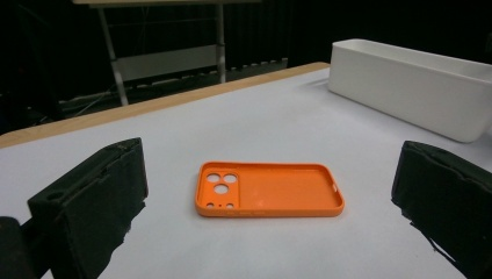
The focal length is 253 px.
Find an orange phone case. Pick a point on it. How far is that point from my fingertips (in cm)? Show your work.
Where the fingertips would meet: at (267, 156), depth ≈ 11.4 cm
Orange phone case: at (267, 189), depth ≈ 28.0 cm
Forward = object depth − fingertip depth = 28.0 − 11.4 = 16.6 cm
Right of the fingertips ≈ 1.4 cm
Down from the fingertips ≈ 4.8 cm
Total distance = √(forward² + right² + down²) = √(16.6² + 1.4² + 4.8²) = 17.3 cm
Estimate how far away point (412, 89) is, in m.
0.394
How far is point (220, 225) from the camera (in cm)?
24.2
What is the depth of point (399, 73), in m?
0.400
